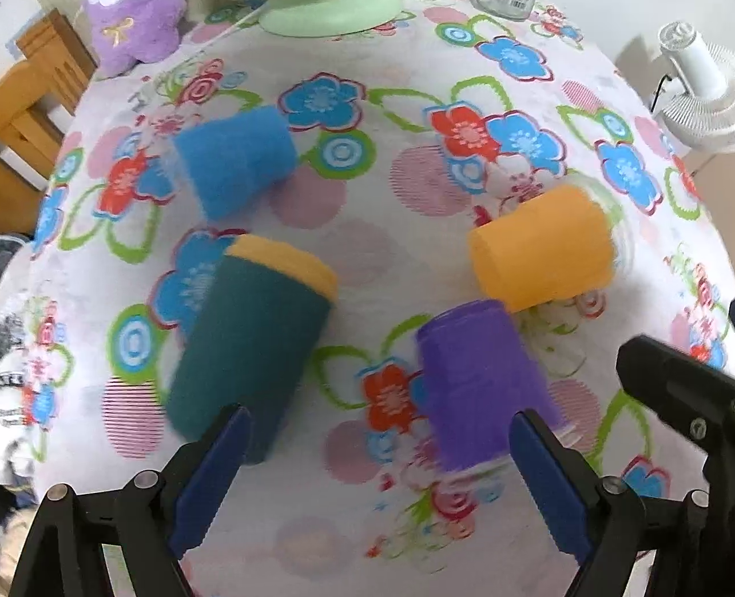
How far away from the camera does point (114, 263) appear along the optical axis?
0.226 metres

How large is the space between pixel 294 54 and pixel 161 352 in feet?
1.001

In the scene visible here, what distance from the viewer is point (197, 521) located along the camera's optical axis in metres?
0.069

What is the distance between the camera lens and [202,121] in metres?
0.266

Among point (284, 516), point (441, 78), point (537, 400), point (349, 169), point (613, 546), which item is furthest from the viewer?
point (441, 78)

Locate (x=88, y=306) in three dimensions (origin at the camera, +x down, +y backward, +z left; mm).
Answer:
(4, -216, 224)

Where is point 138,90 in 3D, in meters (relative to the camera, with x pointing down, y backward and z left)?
(-0.243, -0.290, 0.266)

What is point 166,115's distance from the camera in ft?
0.894

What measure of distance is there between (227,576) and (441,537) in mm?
142

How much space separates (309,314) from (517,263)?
108mm

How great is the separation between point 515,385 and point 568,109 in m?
0.290

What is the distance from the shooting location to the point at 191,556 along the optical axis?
165 millimetres

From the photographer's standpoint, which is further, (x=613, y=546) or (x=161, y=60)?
(x=161, y=60)

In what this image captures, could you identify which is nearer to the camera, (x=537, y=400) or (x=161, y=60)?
(x=537, y=400)

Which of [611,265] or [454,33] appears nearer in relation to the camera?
[611,265]

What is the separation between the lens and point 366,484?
183 mm

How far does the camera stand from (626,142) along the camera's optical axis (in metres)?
0.261

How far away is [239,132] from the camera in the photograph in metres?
0.188

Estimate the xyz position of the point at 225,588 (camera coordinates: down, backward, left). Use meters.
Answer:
(0.190, -0.159, 0.096)

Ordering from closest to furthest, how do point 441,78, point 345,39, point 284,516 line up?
point 284,516 < point 441,78 < point 345,39

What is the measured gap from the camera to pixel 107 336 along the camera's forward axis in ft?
0.687

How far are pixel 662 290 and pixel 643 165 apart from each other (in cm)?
13.7

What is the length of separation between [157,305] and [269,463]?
0.133 meters
